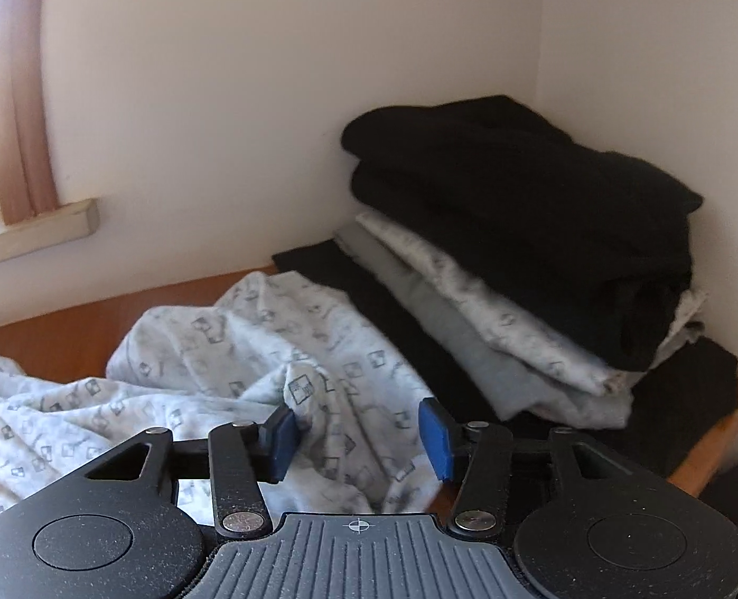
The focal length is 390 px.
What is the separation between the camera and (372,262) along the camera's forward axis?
371 millimetres

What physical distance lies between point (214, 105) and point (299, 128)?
0.090 meters

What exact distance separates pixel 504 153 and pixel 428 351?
16.1 cm

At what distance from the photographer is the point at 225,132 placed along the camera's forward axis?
0.339 metres

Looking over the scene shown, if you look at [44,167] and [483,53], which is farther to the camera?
[483,53]

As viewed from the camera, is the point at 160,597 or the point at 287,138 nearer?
the point at 160,597

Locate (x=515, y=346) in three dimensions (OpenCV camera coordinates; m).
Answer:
(0.081, 0.026, 0.209)

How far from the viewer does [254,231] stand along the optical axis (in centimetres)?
40.5

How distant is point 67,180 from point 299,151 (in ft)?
0.786

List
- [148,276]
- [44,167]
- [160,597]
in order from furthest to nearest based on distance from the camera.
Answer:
[148,276]
[44,167]
[160,597]

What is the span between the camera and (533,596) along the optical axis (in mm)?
39

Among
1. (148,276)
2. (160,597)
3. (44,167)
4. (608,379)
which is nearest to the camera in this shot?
(160,597)

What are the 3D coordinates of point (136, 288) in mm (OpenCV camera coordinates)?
(-249, -13, 375)

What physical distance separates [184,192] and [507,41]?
0.424 m

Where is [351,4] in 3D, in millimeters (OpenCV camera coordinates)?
(-15, -298, 318)

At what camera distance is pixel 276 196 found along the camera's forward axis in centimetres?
39.5

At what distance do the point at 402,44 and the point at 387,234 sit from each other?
215mm

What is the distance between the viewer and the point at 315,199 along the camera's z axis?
41.5 cm

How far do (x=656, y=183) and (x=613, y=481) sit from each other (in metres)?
0.368

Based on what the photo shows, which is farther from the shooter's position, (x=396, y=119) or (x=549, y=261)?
(x=396, y=119)

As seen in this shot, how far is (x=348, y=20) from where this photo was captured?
1.072 ft

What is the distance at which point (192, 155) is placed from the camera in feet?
1.102

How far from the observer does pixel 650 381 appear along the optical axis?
27.2 cm
